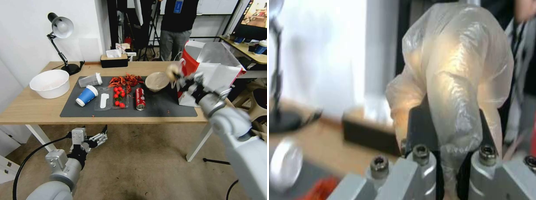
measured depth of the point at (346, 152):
29.2 inches.
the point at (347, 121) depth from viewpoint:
29.8 inches.
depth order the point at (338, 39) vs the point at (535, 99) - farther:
The point at (535, 99).
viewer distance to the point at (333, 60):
32.3 inches.
